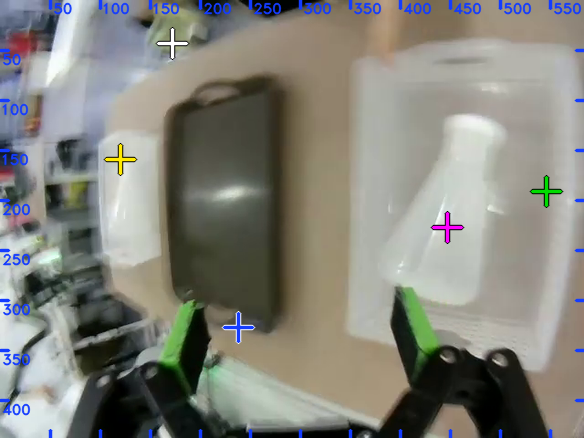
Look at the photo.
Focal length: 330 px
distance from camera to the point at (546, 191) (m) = 0.3
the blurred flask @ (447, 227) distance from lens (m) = 0.3
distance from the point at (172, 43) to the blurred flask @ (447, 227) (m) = 2.1
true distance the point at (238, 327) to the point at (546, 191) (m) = 0.5
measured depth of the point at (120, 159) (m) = 0.8
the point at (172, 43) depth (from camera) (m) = 1.8
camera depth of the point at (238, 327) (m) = 0.5
